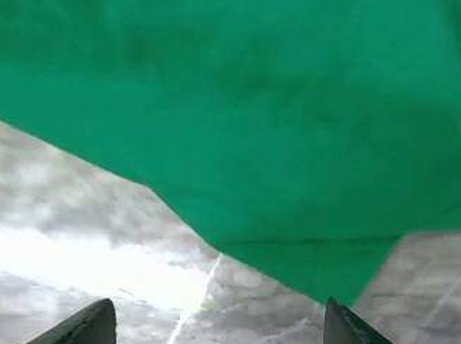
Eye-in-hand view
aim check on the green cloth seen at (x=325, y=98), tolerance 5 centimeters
yep
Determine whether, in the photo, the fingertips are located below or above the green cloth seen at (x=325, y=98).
Below.
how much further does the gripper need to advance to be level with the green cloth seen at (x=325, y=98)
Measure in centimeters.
Approx. 7.1 centimeters.
